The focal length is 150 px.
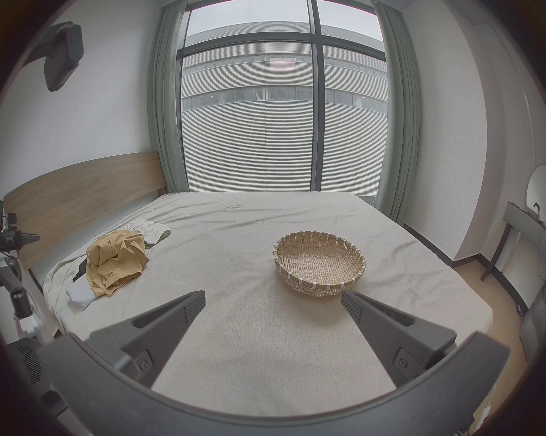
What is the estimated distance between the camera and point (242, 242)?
0.608 meters

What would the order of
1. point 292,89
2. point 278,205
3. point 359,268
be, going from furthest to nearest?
1. point 292,89
2. point 278,205
3. point 359,268

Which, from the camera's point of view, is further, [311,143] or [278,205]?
[311,143]

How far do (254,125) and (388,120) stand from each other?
4.261 ft

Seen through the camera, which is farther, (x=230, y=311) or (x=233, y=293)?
(x=233, y=293)

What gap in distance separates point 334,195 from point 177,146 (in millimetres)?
1585

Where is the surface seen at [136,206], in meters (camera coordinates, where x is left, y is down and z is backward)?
(1.273, -0.112, -1.073)

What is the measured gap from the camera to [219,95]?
1142mm

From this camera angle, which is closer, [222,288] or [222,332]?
[222,332]

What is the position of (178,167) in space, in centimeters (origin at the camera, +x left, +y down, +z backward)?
(97.2, -52.3, -131.5)

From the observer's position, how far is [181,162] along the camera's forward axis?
1312mm

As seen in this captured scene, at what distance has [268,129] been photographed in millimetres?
1285

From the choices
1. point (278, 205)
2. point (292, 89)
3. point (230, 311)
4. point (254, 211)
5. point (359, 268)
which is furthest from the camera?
point (292, 89)

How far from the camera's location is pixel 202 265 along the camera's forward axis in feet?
1.568

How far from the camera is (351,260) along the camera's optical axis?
1.419 feet

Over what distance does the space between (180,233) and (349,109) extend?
1.649 metres

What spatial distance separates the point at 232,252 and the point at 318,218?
50.5 centimetres

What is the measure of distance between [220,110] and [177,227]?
1207 millimetres

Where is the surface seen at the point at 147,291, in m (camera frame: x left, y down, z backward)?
(0.398, 0.231, -0.348)

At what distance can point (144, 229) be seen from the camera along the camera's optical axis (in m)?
0.614

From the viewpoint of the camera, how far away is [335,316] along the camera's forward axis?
298 millimetres

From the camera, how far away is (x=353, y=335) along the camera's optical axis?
248mm

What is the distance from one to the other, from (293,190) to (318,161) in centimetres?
38.6
